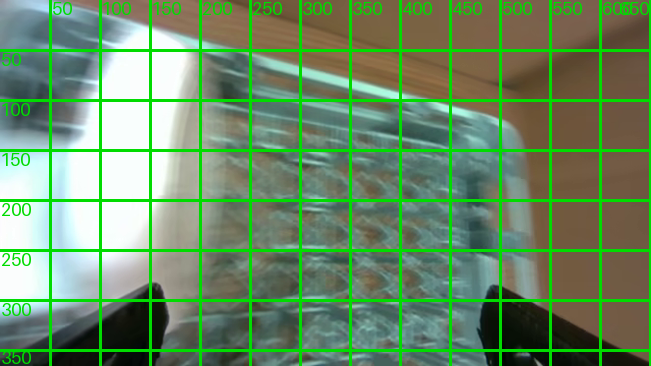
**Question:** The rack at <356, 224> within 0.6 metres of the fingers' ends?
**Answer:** Yes

